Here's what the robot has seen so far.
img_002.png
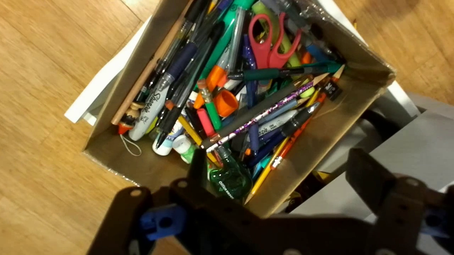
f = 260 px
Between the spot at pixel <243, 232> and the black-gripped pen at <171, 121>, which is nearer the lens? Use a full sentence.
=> When the black-gripped pen at <171, 121> and the spot at pixel <243, 232> are compared by distance to the camera, the closer is the spot at pixel <243, 232>.
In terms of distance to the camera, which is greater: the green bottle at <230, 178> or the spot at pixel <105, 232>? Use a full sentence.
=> Comparing how far the green bottle at <230, 178> and the spot at pixel <105, 232> are from the camera, the farther is the green bottle at <230, 178>.
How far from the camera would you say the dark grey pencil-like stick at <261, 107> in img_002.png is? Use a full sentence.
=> The dark grey pencil-like stick at <261, 107> in img_002.png lies at roughly 28.5 centimetres from the camera.
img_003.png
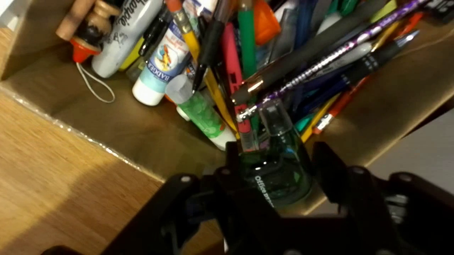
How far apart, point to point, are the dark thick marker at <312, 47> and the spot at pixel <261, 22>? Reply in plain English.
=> Straight-line distance, the dark thick marker at <312, 47> to the spot at pixel <261, 22>: 3.6 centimetres.
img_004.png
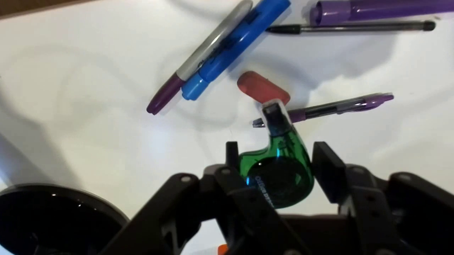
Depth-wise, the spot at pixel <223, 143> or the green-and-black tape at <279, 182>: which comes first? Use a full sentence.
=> The nearer to the camera, of the spot at pixel <223, 143> and the green-and-black tape at <279, 182>, is the green-and-black tape at <279, 182>.
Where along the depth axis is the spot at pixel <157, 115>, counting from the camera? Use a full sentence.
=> Relative to the camera, the spot at pixel <157, 115> sits at a depth of 26.5 centimetres.
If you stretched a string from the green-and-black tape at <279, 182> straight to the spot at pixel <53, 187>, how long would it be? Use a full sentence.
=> The vector from the green-and-black tape at <279, 182> to the spot at pixel <53, 187> has a length of 29.5 centimetres.
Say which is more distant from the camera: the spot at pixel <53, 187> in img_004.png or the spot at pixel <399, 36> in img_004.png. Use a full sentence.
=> Comparing the spot at pixel <399, 36> in img_004.png and the spot at pixel <53, 187> in img_004.png, the more distant object is the spot at pixel <53, 187> in img_004.png.
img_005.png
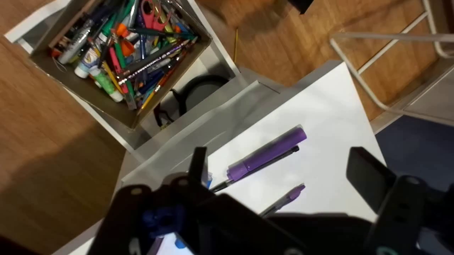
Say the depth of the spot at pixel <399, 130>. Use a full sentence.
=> The camera sees the spot at pixel <399, 130> at a depth of 127.6 centimetres.
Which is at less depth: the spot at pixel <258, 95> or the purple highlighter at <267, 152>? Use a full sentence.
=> Weighing the spot at pixel <258, 95> against the purple highlighter at <267, 152> for camera distance, the nearer is the purple highlighter at <267, 152>.
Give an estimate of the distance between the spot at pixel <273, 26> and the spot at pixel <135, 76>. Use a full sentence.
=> A string stretched from the spot at pixel <273, 26> to the spot at pixel <135, 76> would measure 70.7 centimetres.
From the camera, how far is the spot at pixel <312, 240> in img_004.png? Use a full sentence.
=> The scene depth at the spot at pixel <312, 240> in img_004.png is 8.4 centimetres.
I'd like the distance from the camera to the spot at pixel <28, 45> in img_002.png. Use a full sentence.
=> The range from the camera to the spot at pixel <28, 45> in img_002.png is 75.9 centimetres.
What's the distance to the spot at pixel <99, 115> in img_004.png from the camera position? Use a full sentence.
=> The distance between the lens and the spot at pixel <99, 115> in img_004.png is 26.1 centimetres.
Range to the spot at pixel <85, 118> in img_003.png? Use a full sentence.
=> The distance between the camera and the spot at pixel <85, 118> in img_003.png comes out to 15.2 centimetres.
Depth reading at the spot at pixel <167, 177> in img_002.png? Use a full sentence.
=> In camera coordinates, the spot at pixel <167, 177> in img_002.png has a depth of 30.3 centimetres.
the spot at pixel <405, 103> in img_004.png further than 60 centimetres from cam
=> no
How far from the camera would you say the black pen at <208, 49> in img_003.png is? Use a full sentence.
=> The black pen at <208, 49> in img_003.png lies at roughly 16.1 centimetres from the camera.
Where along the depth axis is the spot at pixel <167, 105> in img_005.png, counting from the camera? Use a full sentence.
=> Seen from the camera, the spot at pixel <167, 105> in img_005.png lies at a depth of 72.1 centimetres.
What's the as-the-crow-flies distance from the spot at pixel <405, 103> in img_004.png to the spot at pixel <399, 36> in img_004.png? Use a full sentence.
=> The direct distance between the spot at pixel <405, 103> in img_004.png and the spot at pixel <399, 36> in img_004.png works out to 7.6 centimetres.
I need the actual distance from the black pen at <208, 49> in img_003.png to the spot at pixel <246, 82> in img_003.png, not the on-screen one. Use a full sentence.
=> Between the black pen at <208, 49> in img_003.png and the spot at pixel <246, 82> in img_003.png, the distance is 3.1 centimetres.
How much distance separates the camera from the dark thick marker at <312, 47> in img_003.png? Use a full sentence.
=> The range from the camera to the dark thick marker at <312, 47> in img_003.png is 16.0 centimetres.
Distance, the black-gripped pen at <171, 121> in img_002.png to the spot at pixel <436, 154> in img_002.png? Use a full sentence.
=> Between the black-gripped pen at <171, 121> in img_002.png and the spot at pixel <436, 154> in img_002.png, the distance is 26.7 centimetres.
